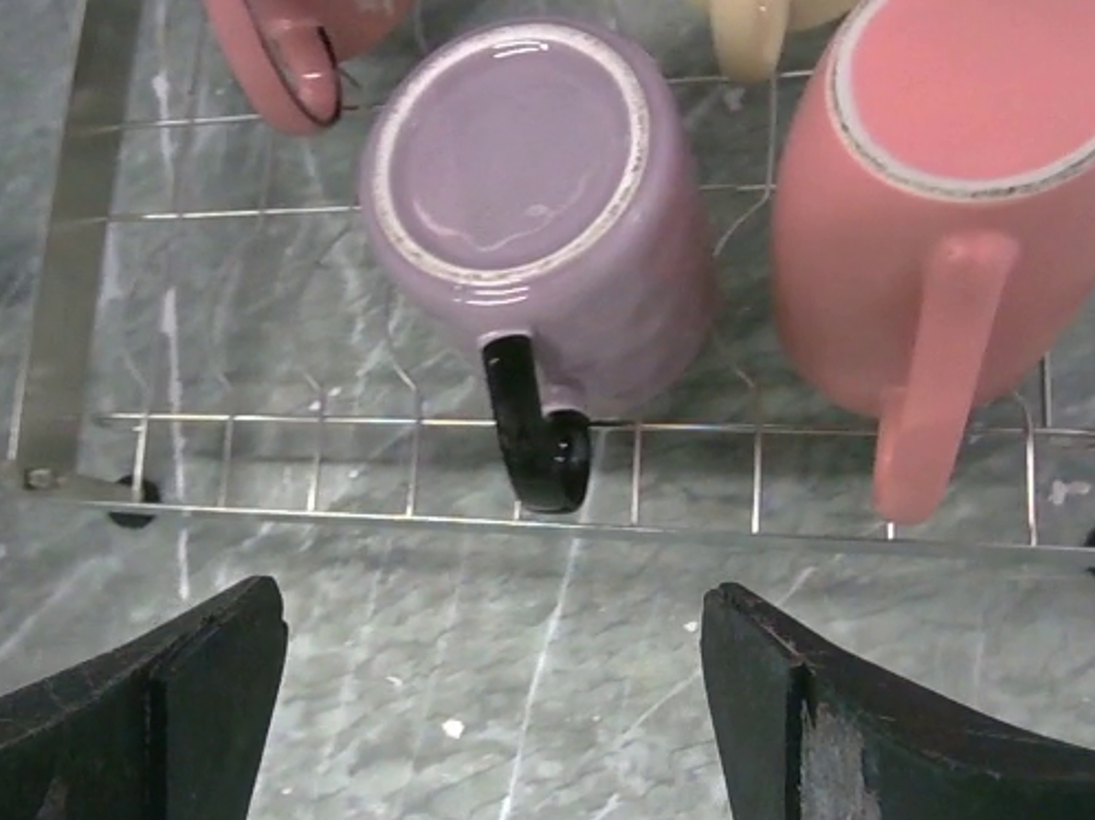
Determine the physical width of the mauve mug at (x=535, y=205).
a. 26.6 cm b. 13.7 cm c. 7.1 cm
c.
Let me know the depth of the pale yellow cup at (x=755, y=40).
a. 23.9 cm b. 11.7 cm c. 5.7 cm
a.
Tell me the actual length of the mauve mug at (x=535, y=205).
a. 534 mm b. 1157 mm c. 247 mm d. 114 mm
d.
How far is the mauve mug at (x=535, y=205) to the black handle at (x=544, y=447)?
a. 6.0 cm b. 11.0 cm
a.
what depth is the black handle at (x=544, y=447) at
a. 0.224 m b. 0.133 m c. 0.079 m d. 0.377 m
a.
